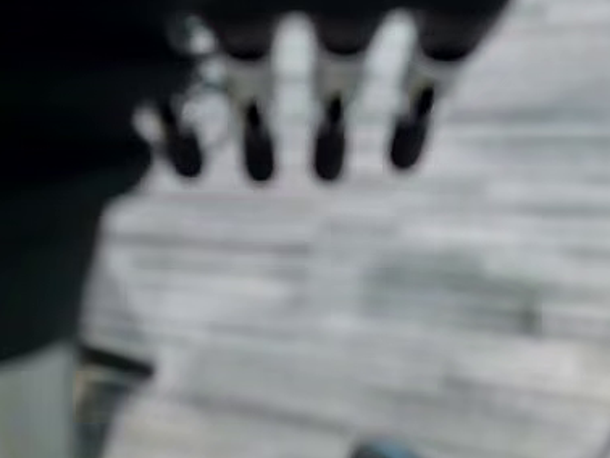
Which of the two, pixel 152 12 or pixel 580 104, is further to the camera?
pixel 580 104

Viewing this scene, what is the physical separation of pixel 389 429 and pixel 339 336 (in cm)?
12.7

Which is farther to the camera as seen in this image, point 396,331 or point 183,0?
point 396,331

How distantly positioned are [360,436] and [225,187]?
0.419 metres

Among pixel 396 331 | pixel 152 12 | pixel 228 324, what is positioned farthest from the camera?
pixel 228 324

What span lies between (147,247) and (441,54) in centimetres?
71.9

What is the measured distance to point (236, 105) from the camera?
0.540ft

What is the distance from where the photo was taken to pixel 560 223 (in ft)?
2.017

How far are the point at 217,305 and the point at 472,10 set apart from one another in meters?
0.633

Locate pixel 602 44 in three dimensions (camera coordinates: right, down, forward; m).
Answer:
(0.397, -0.245, 0.700)

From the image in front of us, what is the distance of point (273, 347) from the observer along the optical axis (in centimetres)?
65.4

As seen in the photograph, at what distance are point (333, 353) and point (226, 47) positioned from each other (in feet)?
1.745

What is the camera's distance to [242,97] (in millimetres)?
160

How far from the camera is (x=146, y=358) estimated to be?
27.74 inches

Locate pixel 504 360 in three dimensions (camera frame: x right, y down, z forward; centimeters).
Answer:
(22.6, 14.9, 56.8)

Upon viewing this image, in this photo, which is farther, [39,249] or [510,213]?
[510,213]

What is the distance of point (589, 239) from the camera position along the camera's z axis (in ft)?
1.959

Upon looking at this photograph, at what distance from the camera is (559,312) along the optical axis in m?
0.573

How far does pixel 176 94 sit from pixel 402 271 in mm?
581

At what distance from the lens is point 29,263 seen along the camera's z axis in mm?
88

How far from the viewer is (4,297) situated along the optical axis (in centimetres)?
9.0

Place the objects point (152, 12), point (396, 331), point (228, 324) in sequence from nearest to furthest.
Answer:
point (152, 12) → point (396, 331) → point (228, 324)

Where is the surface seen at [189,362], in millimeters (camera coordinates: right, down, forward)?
(-157, 182, 682)
